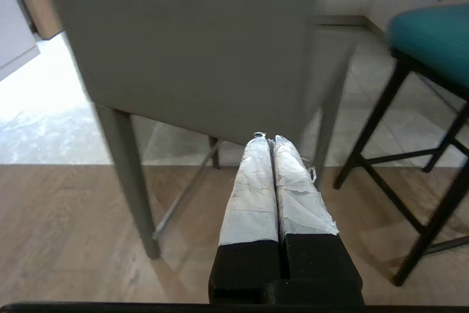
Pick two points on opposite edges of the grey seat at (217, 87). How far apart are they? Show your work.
Actual span ≈ 51.2 cm
Endpoints: (103, 130), (345, 40)
Apparent span = √((345 − 103)² + (130 − 40)²) = 258 px
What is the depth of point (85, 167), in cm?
110.9
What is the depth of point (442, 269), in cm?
82.0
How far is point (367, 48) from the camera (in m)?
2.025
